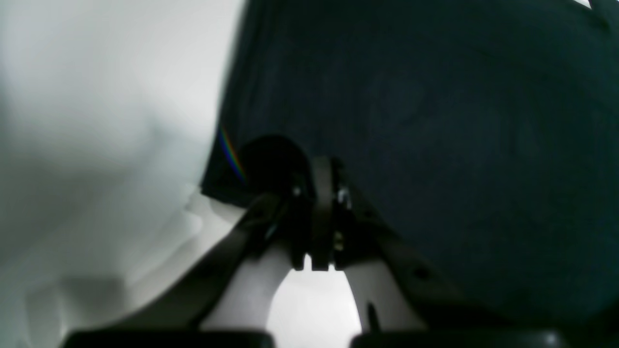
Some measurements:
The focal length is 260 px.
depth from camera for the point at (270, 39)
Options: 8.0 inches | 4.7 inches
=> 8.0 inches
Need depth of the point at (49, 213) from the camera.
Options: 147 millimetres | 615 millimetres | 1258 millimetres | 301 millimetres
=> 147 millimetres
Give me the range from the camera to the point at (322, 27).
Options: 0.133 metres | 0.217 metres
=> 0.217 metres
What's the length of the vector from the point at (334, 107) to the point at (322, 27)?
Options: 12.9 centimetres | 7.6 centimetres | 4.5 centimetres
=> 7.6 centimetres
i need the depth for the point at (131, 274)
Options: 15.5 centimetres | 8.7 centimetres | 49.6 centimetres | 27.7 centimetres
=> 15.5 centimetres
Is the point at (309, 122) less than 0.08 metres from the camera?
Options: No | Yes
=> No
